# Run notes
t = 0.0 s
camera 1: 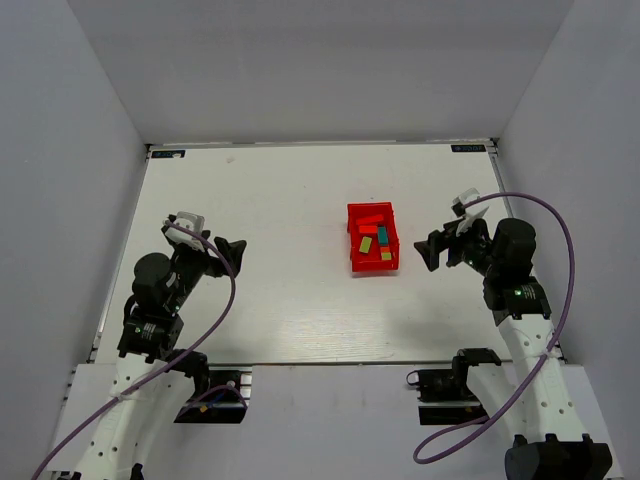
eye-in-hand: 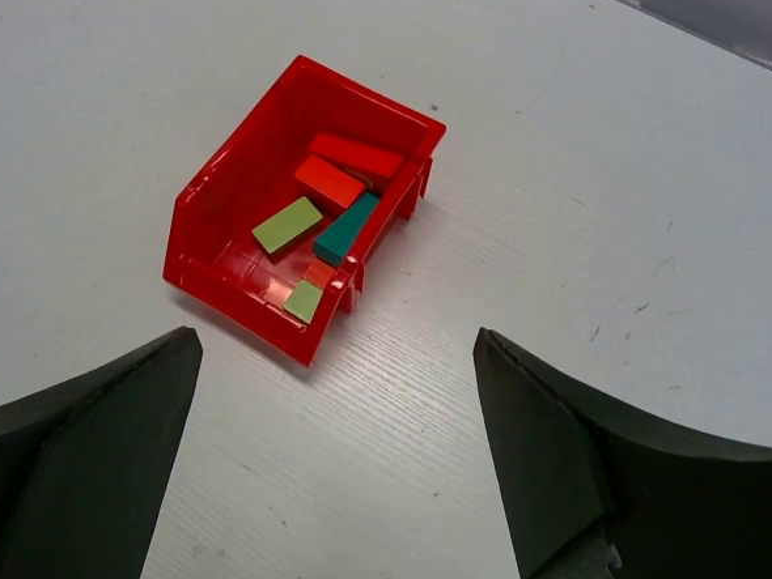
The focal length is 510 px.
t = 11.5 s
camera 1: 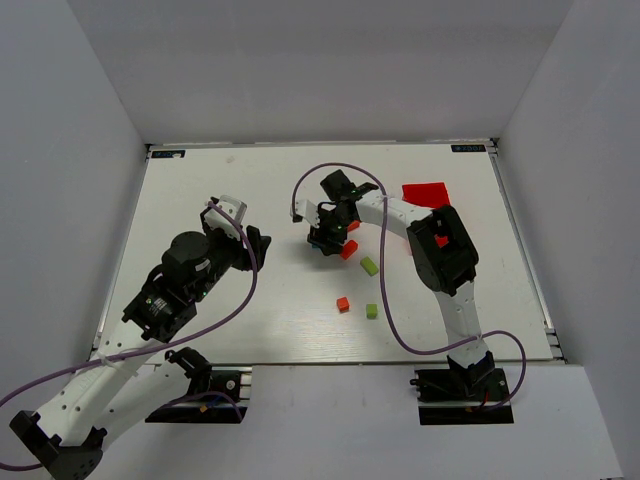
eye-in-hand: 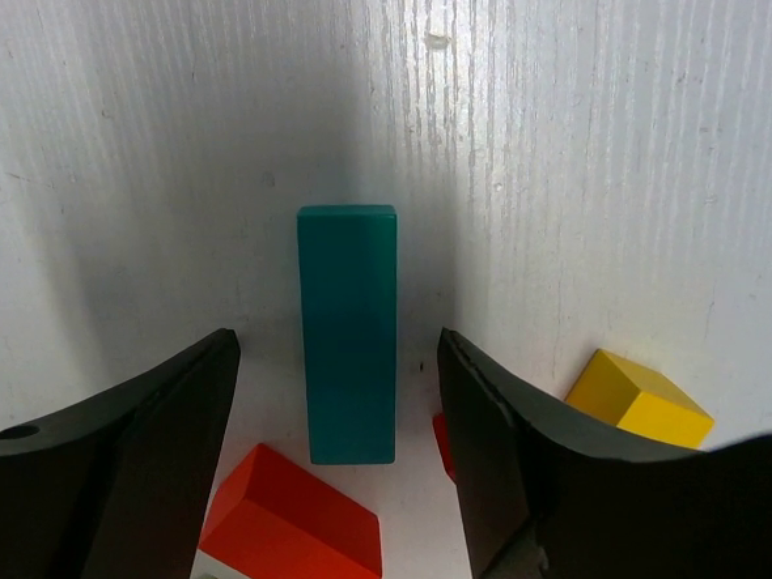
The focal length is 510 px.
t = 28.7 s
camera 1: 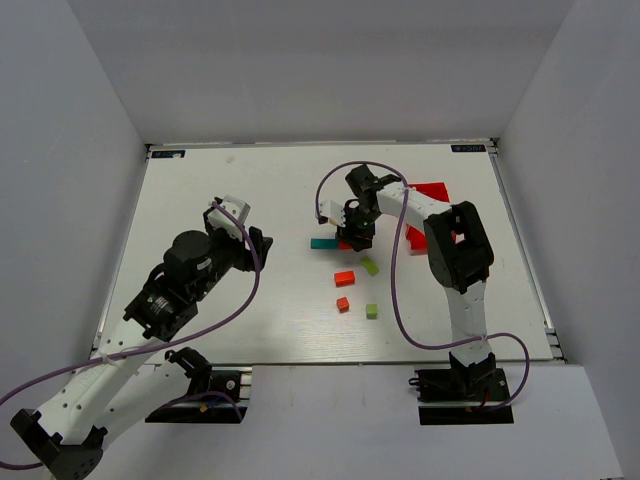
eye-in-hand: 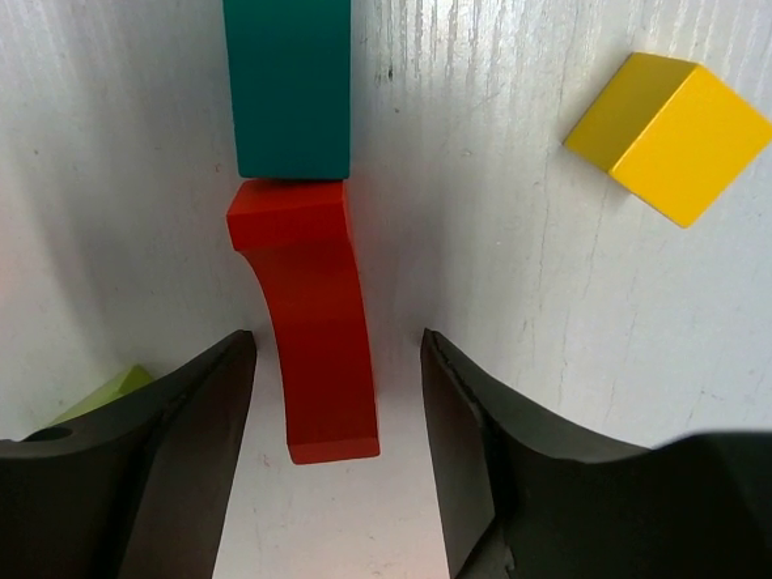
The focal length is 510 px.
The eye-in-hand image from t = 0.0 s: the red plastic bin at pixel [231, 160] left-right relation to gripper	Left
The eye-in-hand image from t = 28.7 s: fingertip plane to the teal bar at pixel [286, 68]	1.8 cm
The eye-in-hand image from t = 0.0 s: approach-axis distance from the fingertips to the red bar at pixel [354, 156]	23.4 cm
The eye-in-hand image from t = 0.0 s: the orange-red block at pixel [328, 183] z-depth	38.2 cm
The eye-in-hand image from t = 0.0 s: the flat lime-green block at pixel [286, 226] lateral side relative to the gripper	Left
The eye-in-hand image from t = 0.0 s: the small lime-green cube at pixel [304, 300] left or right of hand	Left
